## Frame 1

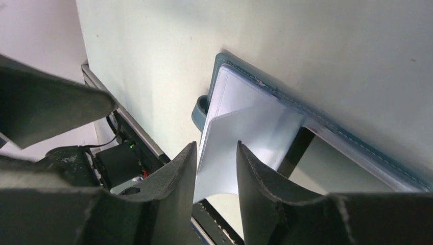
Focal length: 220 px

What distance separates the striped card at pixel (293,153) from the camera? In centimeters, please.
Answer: Looks like 14.0 centimetres.
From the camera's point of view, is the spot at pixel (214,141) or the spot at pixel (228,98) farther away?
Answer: The spot at pixel (228,98), by depth.
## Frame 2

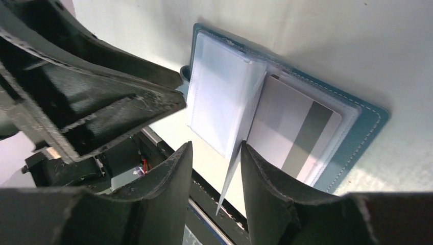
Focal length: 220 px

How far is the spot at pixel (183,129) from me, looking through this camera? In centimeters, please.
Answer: It's 27.4 centimetres away.
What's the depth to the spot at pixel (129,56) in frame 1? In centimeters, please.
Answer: Looks like 30.5 centimetres.
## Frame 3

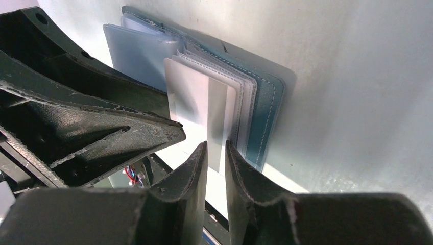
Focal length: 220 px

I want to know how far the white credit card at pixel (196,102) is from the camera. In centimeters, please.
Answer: The camera is 14.4 centimetres from the white credit card at pixel (196,102).
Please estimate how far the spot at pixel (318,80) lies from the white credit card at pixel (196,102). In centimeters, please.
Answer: ~7.6 centimetres
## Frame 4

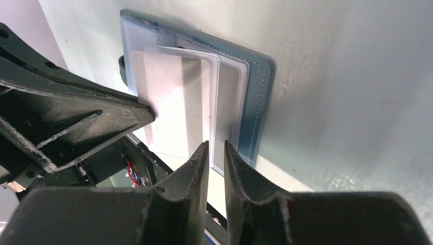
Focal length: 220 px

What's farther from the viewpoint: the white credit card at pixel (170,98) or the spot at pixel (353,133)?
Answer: The white credit card at pixel (170,98), it's more distant.
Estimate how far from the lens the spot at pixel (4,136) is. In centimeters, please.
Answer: The camera is 14.8 centimetres from the spot at pixel (4,136).
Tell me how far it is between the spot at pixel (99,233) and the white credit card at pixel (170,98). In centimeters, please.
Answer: My estimate is 12.8 centimetres.
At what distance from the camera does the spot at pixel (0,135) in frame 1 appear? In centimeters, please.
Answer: I'd estimate 14.2 centimetres.
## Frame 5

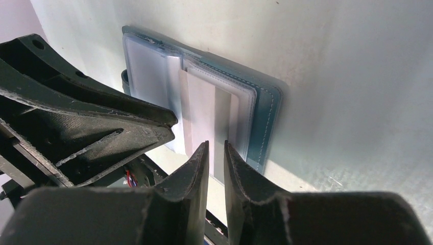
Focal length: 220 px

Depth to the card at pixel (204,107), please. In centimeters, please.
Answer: Its depth is about 15.5 centimetres.
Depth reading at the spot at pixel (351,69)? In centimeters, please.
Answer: 8.7 centimetres from the camera.
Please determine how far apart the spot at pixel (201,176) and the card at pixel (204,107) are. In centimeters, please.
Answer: Best guess: 7.3 centimetres.
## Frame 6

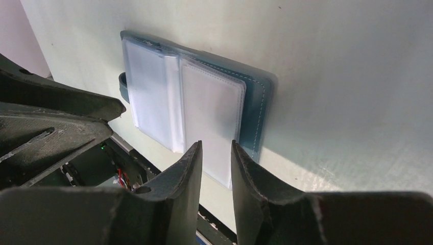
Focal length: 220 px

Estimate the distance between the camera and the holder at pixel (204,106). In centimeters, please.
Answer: 16.1 centimetres from the camera.
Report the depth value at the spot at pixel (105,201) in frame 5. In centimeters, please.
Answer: Roughly 3.3 centimetres from the viewpoint.
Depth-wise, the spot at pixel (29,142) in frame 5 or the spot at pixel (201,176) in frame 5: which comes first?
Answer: The spot at pixel (201,176) in frame 5 is nearer.
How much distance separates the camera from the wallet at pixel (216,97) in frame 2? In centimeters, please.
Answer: 18.9 centimetres or so.
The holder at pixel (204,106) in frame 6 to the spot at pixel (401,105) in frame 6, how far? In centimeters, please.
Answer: Straight line: 11.2 centimetres.
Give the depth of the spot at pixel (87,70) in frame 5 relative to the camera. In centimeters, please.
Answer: The camera is 33.9 centimetres from the spot at pixel (87,70) in frame 5.
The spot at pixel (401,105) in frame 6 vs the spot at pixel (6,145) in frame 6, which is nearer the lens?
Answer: That's the spot at pixel (401,105) in frame 6.
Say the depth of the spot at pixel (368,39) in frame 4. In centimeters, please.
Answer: The depth is 7.7 centimetres.
